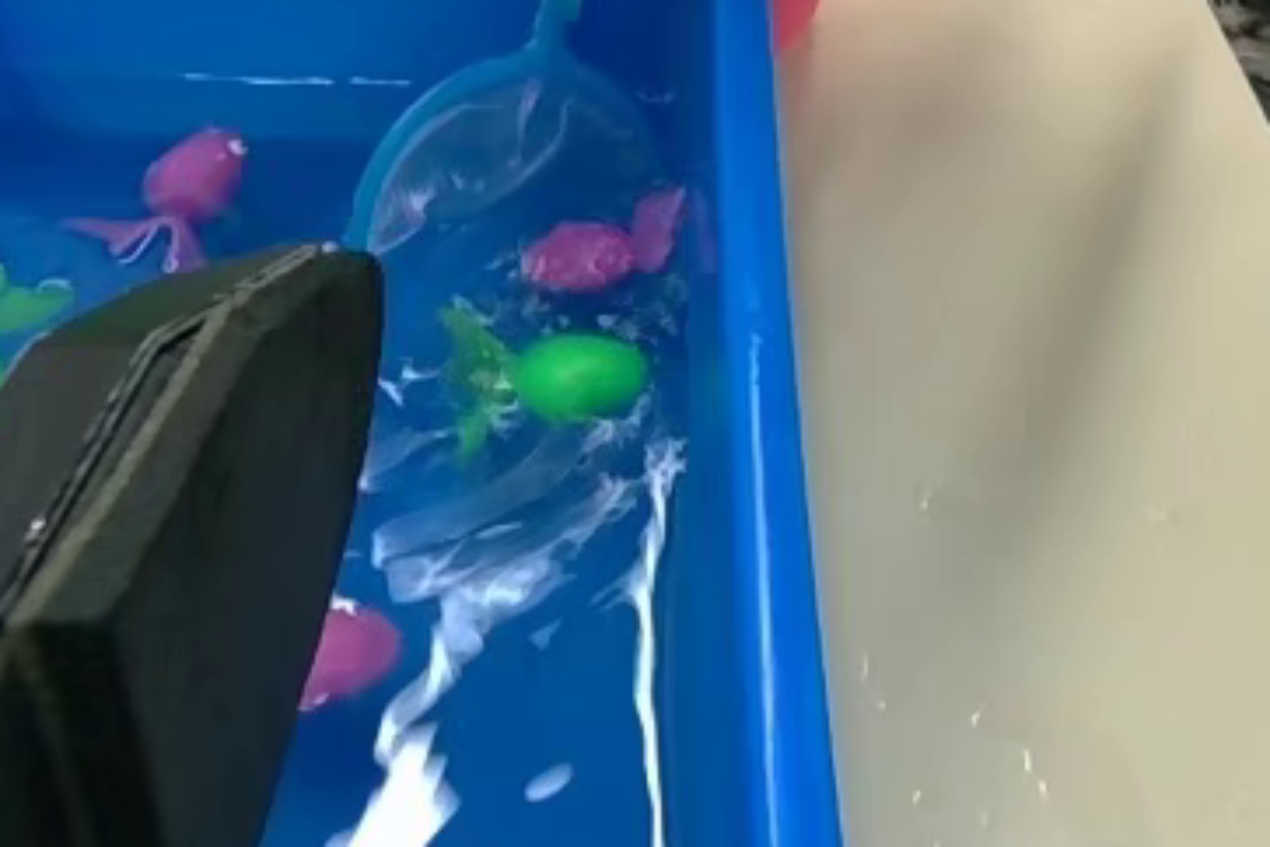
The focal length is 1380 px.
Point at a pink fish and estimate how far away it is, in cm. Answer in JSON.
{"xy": [596, 250], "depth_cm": 24.7}
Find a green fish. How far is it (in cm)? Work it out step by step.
Location: (558, 376)
Opposite edges: (454, 382), (641, 357)
Size in pixels = sqrt((641 - 454)^2 + (382 - 357)^2) = 189 px
Real size: about 3.2 cm
Distance = focal length * real size / size in pixels = 1380 * 3.2 / 189 = 23.4 cm
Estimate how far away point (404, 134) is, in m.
0.24
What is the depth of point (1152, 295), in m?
0.30
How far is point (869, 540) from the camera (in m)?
0.24
